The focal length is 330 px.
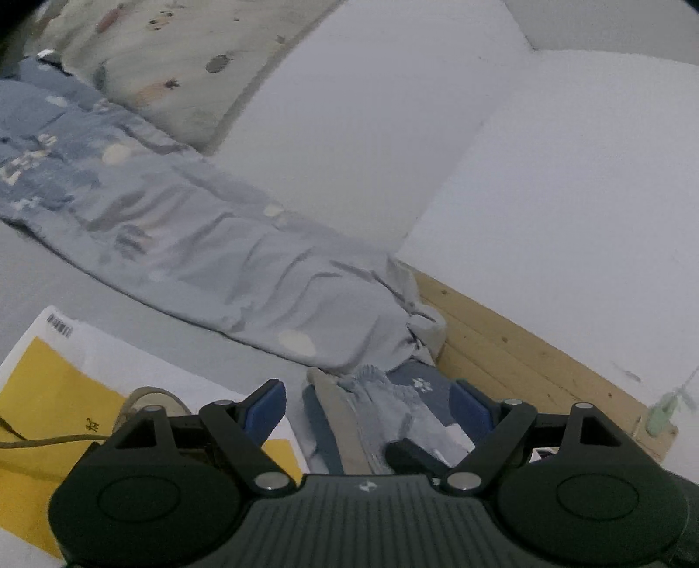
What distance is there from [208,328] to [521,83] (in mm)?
2144

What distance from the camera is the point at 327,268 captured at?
993mm

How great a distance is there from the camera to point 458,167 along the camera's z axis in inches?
63.32

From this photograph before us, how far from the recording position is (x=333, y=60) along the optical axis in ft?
3.659

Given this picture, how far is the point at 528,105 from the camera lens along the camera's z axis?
1.420m

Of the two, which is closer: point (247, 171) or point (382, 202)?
point (247, 171)

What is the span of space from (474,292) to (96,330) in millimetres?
1213

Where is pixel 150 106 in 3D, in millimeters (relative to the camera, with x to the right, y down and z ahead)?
(-778, -720, 813)

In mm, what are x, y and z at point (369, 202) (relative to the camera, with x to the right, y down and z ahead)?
(12, -488, 1485)

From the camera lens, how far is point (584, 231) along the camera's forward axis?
99.9 cm

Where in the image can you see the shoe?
[153, 400]

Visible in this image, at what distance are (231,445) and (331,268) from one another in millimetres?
961

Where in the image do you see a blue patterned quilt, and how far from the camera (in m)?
(196, 244), 0.689 m

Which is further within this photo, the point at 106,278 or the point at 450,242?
the point at 450,242

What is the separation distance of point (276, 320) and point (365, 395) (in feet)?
1.253

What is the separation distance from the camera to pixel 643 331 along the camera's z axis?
73.8 centimetres

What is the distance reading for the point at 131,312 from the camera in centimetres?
40.3

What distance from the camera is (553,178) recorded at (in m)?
1.170

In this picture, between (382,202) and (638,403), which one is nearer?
(638,403)
